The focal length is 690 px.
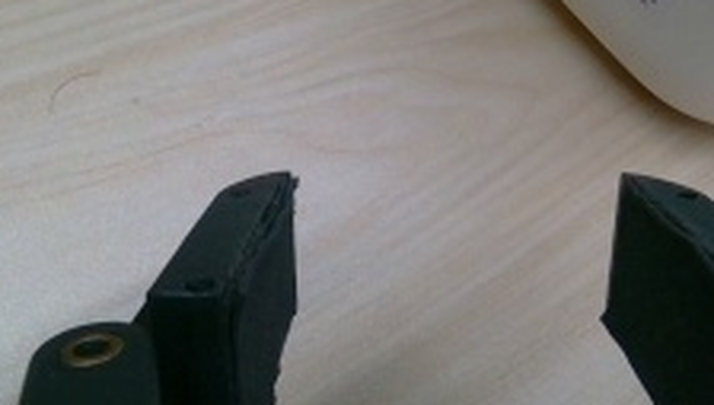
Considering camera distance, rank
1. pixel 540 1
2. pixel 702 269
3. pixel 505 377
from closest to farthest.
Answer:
pixel 702 269 → pixel 505 377 → pixel 540 1

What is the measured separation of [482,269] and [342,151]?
41mm

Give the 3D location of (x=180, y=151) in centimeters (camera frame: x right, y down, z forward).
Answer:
(-3.8, -1.1, 15.1)

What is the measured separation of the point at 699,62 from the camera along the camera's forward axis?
5.92 inches

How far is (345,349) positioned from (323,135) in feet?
0.166

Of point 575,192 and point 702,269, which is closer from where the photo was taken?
point 702,269

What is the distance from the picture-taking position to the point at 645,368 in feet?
0.293

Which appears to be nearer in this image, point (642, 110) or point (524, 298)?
point (524, 298)

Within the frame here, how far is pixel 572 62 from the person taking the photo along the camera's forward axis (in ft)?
0.590

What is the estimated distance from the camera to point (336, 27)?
17.6 cm

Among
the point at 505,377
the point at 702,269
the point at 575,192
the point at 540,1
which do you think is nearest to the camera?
the point at 702,269

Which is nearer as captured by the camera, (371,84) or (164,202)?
(164,202)

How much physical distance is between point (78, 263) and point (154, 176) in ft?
0.077

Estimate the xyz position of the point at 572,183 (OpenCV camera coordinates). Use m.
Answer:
(0.051, -0.005, 0.160)

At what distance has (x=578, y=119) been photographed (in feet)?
0.559

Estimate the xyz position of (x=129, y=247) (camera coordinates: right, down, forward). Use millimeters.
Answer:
(-45, 9, 139)

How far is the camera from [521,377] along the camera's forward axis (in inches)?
5.28

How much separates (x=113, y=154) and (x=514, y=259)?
0.089 m

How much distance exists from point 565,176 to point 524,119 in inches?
0.71

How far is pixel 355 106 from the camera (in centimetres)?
16.4

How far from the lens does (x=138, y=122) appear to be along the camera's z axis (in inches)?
6.06

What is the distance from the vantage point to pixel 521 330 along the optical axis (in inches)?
5.49

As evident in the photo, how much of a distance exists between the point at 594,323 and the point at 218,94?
0.098 metres
